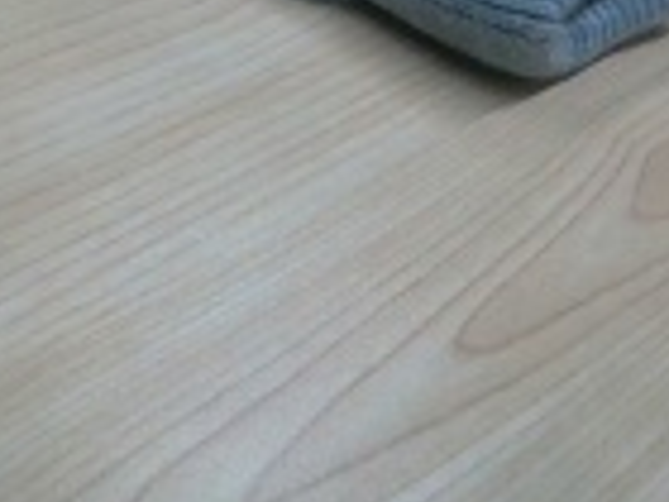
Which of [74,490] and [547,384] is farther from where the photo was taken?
[547,384]

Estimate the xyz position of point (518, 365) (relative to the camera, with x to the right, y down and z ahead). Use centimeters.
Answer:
(3.1, 1.9, 18.8)

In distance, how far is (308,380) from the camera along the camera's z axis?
17.8 cm

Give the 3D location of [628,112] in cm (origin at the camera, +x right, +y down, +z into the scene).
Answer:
(6.8, -3.3, 25.4)

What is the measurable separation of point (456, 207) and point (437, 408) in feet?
0.18

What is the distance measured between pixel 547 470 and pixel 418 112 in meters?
0.10

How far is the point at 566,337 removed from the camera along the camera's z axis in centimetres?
19.5

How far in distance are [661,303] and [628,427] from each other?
0.111 feet

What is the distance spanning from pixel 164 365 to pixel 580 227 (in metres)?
0.09

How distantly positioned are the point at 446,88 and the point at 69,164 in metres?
0.09

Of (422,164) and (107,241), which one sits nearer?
(107,241)

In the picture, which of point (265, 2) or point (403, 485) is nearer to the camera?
point (403, 485)

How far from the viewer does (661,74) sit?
0.27m

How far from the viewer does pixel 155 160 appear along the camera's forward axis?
214mm

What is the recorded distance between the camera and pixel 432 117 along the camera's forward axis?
0.792 ft

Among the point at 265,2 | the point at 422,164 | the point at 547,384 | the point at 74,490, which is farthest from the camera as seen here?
the point at 265,2

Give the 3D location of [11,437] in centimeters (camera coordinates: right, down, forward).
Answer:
(-5.0, 2.9, 15.9)

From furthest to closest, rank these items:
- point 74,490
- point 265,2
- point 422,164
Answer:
1. point 265,2
2. point 422,164
3. point 74,490

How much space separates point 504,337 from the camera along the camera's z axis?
19.2 cm

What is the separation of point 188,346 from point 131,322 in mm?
11

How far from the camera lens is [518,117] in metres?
0.25

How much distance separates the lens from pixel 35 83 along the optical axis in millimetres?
228

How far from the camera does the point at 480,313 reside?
0.20 meters
